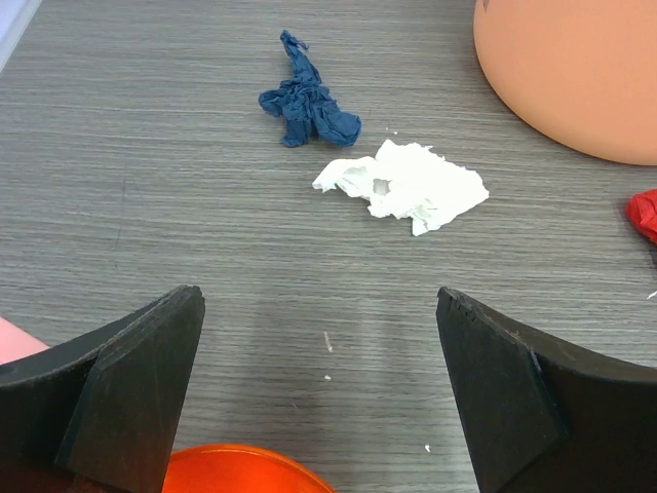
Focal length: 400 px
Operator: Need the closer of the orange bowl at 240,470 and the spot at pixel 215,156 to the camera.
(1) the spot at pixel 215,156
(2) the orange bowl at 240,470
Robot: (2)
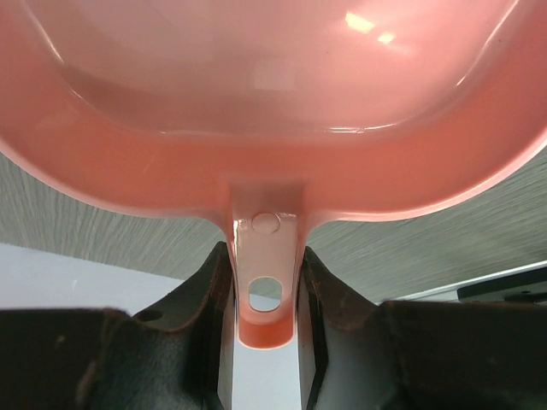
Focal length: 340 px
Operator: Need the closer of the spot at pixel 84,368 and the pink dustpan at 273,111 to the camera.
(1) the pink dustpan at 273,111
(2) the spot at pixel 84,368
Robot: (2)
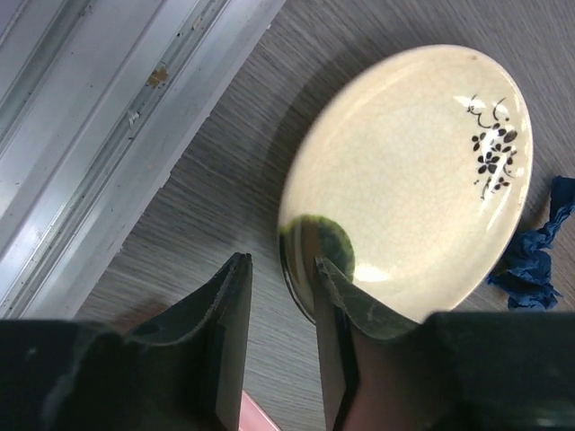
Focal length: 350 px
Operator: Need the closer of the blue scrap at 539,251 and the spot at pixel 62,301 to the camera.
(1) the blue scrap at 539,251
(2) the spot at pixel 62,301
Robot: (2)
